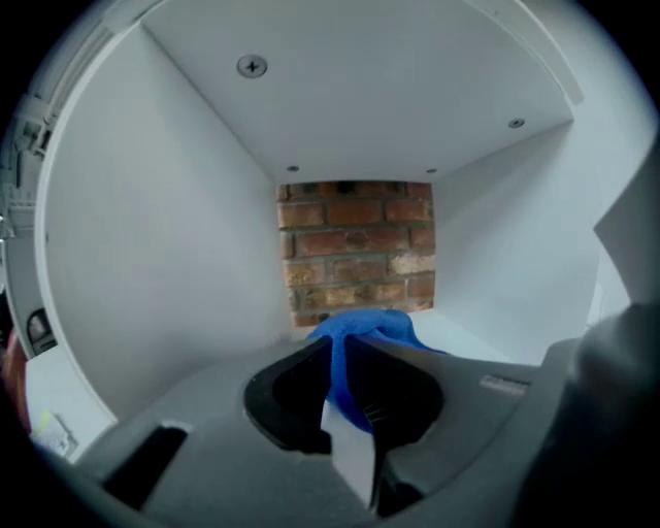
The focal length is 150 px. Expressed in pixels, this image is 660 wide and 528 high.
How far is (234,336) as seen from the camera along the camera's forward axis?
0.297 feet

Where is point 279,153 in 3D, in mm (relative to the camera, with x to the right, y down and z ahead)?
(-54, -111, 134)

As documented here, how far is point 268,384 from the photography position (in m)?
0.045

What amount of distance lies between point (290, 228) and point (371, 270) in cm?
19.2

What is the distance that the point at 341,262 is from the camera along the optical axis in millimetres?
322

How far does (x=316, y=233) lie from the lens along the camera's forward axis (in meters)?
0.311

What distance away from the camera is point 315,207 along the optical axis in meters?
0.304

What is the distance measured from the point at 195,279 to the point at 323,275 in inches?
10.51

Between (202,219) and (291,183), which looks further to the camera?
(291,183)

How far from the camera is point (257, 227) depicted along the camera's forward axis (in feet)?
0.490

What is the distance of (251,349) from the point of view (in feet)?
0.366

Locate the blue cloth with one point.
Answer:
(374,328)

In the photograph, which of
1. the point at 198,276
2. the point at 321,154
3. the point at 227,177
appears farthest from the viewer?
the point at 321,154

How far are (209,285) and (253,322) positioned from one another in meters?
0.061

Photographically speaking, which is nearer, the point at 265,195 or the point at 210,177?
the point at 210,177

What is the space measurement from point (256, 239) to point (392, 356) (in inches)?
5.82

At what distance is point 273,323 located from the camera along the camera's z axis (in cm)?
16.5

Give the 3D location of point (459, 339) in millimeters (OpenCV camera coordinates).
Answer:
(165, 101, 159)
